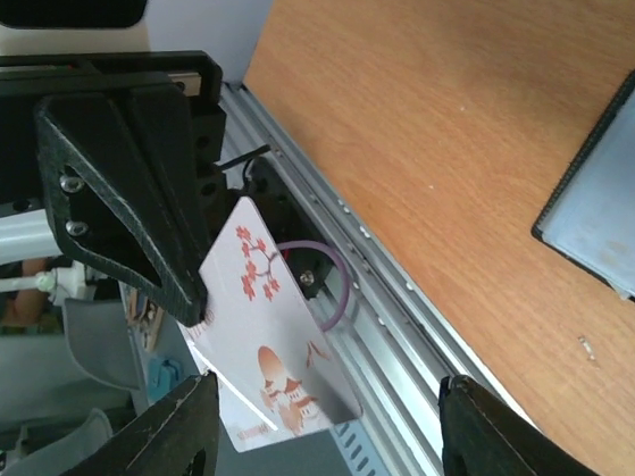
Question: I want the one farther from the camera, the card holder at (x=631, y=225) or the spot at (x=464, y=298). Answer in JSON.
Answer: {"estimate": "spot at (x=464, y=298)"}

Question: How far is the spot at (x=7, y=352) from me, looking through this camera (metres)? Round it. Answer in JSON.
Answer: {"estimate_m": 2.76}

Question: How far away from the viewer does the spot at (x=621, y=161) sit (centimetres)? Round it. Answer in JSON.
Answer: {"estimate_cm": 23}

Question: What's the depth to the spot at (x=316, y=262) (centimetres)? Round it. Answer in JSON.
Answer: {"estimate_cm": 44}

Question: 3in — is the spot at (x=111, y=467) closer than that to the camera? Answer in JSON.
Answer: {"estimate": true}

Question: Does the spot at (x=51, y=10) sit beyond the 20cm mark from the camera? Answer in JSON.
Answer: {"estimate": false}

